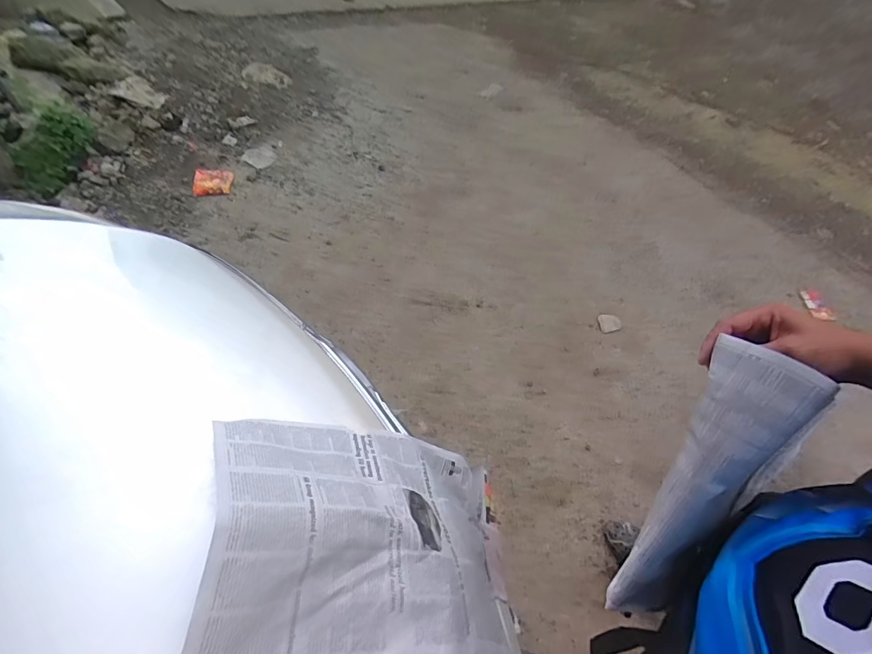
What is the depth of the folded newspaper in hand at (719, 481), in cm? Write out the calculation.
Opposite edges: (761, 345), (643, 612)
Real size: about 28.6 cm
Apparent size = sqrt((761 - 643)^2 + (612 - 345)^2) = 292 px
Focal length: about 430 px
Distance from the camera = focal length * real size / apparent size = 430 * 28.6 / 292 = 42.1 cm
